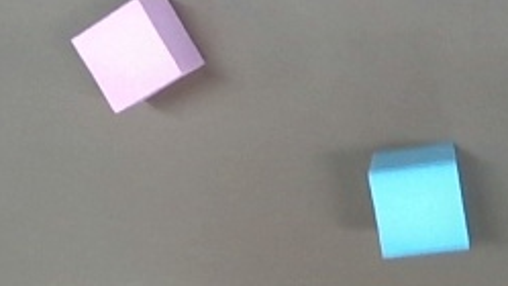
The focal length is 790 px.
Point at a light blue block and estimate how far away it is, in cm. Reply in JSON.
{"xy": [417, 191], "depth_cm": 53.6}
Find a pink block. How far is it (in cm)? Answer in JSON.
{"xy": [139, 48], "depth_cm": 56.0}
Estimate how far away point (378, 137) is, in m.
0.597
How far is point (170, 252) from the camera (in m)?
0.646
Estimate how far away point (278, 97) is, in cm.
60.5
